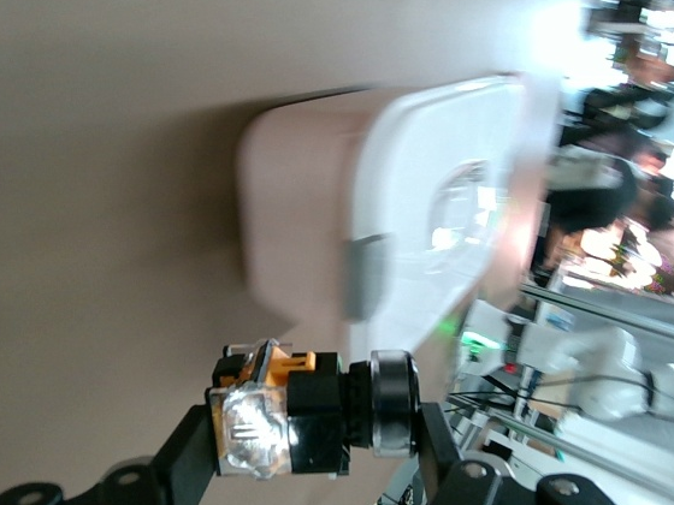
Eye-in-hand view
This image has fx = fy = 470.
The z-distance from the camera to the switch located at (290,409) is 14.4 cm.
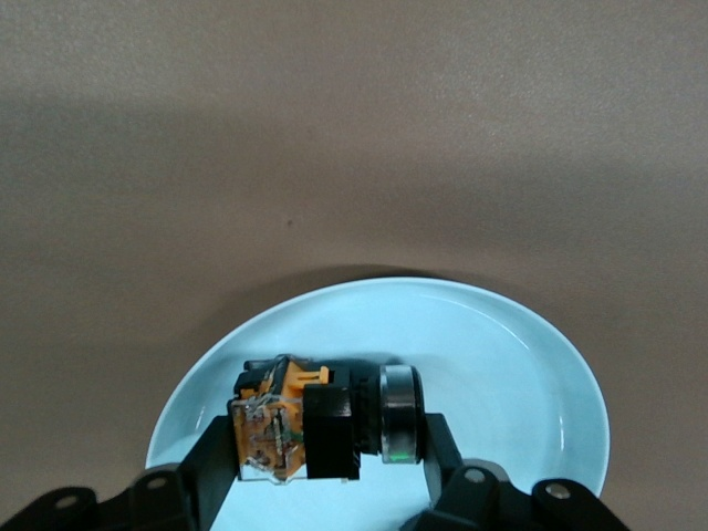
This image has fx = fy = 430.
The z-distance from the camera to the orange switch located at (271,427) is 14.5 cm.
